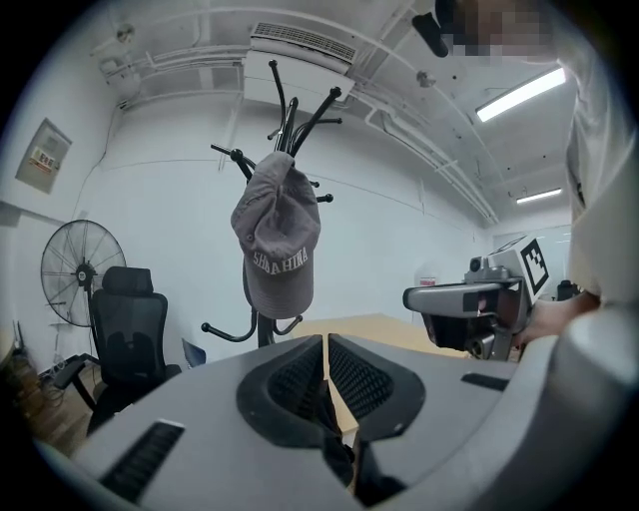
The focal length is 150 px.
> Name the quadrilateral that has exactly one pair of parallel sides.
A trapezoid (trapezium in British English)
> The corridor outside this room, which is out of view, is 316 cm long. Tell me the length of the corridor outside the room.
The corridor outside the room is 316 cm long.
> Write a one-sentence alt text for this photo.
A fisheye view past a gripper's jaws shows a cap hanging on a black stand in a white-walled room with a fan and an office chair.
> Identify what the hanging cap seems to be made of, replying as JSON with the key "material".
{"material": "fabric"}
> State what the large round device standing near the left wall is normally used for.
It is a fan, normally used to move air and cool a room.
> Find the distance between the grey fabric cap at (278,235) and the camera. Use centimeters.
20.2
